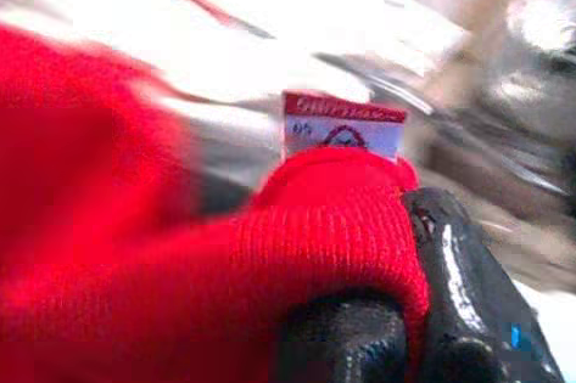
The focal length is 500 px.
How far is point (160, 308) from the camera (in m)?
0.06
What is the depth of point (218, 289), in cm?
6.0
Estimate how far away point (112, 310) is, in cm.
6.7
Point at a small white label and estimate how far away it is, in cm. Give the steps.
Location: (342, 124)
Opposite edges: (285, 124), (403, 128)
Size in pixels = √((403 − 285)² + (128 − 124)²) = 118 px
Real size ≈ 2.6 cm
Distance = focal length × real size / size in pixels = 500 × 2.6 / 118 = 11.0 cm
